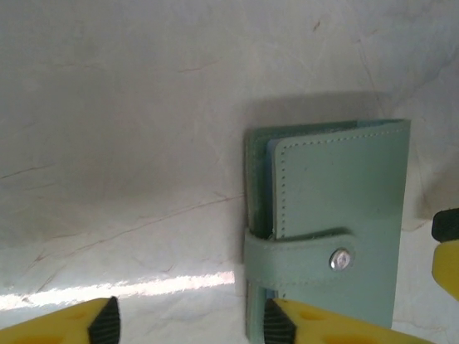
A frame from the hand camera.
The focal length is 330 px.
**Question:** Quick one, camera's view: which side of the metal stud is farther from the gripper, right or left?
**Answer:** right

**Question:** Would turning the camera to the right make the card holder at (x=335, y=233) drift toward the edge of the frame?
**Answer:** no

**Question:** Drag the metal stud horizontally toward the nearest side edge of the frame. Which of its sides is at the front, right or left?
**Answer:** right

